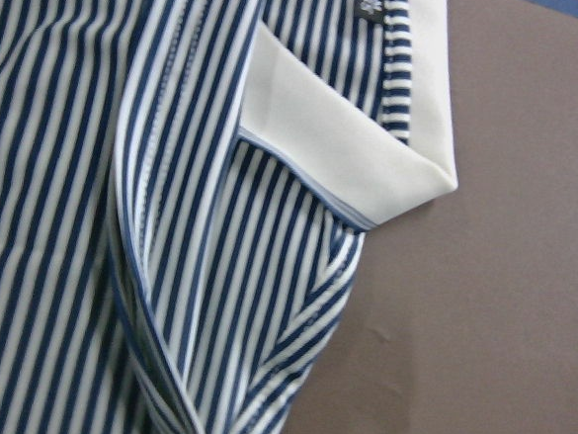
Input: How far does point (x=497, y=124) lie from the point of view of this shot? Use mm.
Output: ~197mm.
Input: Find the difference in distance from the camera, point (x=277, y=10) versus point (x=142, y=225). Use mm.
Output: ~27mm.
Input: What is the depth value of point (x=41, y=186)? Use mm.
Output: ~152mm.
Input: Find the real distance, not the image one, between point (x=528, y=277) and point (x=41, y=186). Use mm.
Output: ~189mm.
